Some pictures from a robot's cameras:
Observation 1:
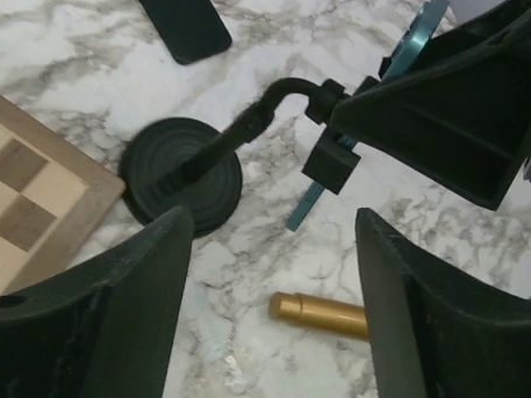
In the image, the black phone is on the left.
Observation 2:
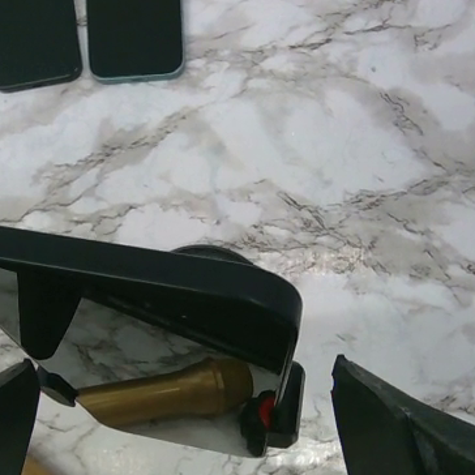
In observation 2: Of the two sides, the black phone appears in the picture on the left.
